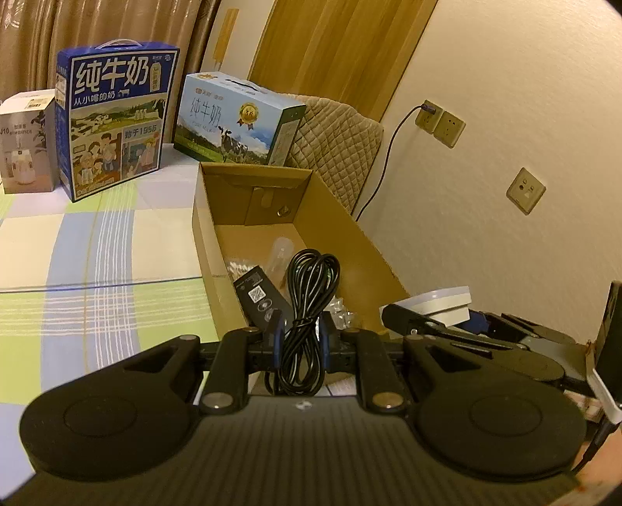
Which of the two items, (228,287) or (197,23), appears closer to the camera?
(228,287)

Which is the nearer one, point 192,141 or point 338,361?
point 338,361

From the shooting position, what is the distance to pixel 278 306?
0.314 meters

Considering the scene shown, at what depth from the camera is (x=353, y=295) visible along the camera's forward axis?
446mm

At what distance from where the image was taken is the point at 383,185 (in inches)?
38.43

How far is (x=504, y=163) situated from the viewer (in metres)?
0.603

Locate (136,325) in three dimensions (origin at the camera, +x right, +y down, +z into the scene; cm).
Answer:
(-22.1, 10.4, 33.0)

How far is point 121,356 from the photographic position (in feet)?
0.951

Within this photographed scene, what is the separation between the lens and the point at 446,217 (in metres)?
0.778

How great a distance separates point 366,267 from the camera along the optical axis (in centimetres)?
41.9

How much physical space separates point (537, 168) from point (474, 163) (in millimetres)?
192

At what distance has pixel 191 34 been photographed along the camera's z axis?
1.033m

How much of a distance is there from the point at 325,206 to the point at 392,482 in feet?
1.561

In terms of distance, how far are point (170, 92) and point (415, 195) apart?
2.452ft

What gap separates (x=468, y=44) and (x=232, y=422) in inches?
38.83

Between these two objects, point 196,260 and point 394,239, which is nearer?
point 196,260

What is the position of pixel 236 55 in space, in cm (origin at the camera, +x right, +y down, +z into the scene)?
(-21.3, -60.3, 75.8)

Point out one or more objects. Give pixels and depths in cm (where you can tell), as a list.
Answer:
- brown cardboard box [350, 233]: 44.9 cm
- dark blue milk carton [112, 123]: 40.7 cm
- checked cloth [96, 272]: 35.6 cm
- small black pack [259, 298]: 32.3 cm
- clear bottle [281, 252]
- light blue milk carton [233, 120]: 57.7 cm
